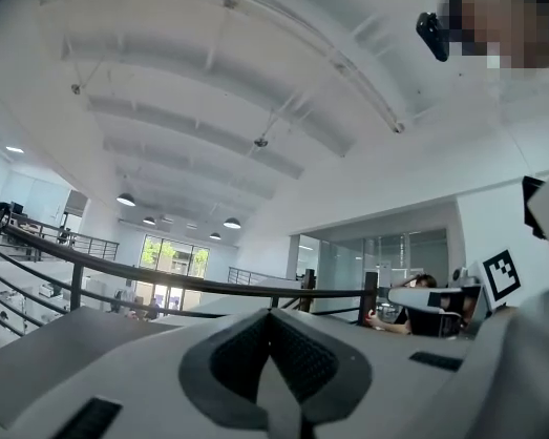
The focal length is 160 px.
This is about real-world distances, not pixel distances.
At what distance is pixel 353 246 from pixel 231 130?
177.51 inches

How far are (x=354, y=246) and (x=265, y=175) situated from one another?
3.417m

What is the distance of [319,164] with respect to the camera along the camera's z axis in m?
3.675

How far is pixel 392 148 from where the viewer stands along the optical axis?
212.2 cm

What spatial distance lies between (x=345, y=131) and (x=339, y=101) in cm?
65.9

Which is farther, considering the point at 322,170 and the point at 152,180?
the point at 152,180

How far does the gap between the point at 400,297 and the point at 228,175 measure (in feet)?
16.714

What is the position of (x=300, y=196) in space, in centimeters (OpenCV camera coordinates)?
(68.3, -59.1, 405.8)

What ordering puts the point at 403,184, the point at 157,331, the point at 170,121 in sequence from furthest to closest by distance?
the point at 170,121
the point at 403,184
the point at 157,331

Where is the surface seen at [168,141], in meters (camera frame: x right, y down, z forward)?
(-2.715, -2.082, 3.396)

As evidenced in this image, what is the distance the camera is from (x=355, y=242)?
444.5cm

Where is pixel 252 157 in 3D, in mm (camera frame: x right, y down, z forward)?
(-530, -1541, 3717)

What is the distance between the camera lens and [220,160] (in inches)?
162.07

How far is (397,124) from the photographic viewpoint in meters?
1.907

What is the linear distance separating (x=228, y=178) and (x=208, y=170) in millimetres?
655

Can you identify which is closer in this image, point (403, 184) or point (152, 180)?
point (403, 184)

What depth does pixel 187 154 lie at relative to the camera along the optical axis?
3935mm

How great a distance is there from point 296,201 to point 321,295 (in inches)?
118.46

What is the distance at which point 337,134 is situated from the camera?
277.7 cm

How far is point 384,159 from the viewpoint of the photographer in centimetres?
221.7

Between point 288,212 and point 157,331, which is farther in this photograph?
point 288,212

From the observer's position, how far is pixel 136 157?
3515 mm

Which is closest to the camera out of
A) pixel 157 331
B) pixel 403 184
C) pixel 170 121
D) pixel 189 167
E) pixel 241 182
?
pixel 157 331
